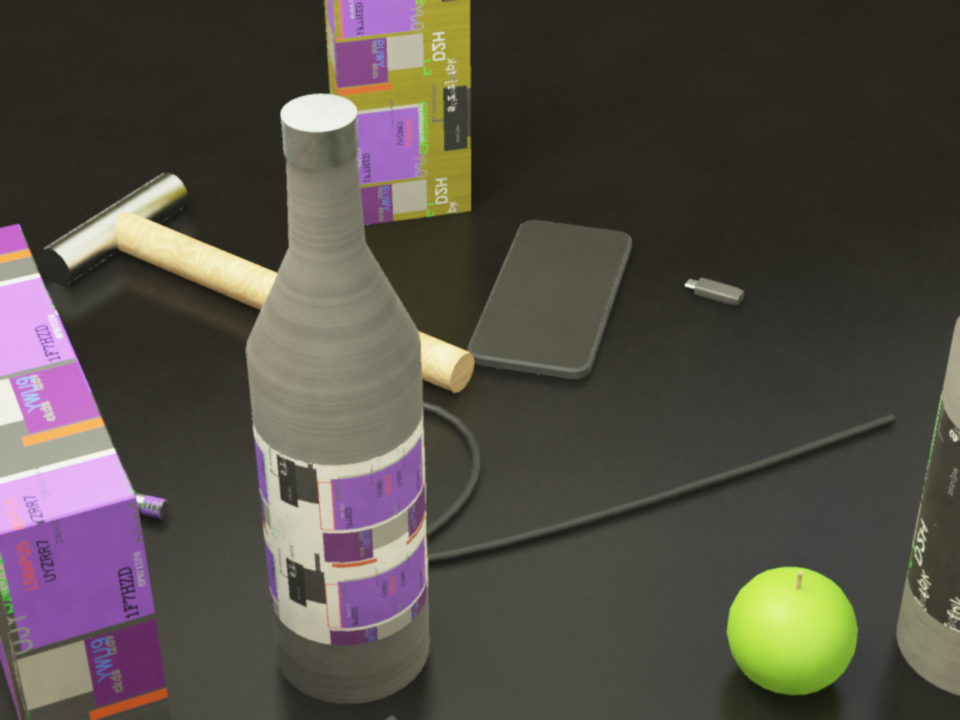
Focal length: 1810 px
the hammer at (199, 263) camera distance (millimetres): 1130
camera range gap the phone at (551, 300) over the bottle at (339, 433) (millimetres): 354
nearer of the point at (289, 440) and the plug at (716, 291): point at (289, 440)
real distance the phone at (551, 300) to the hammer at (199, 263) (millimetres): 221
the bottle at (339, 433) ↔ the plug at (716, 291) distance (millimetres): 425
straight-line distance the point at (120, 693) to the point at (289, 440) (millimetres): 127
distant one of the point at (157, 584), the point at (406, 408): point at (157, 584)
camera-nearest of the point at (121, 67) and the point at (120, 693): point at (120, 693)
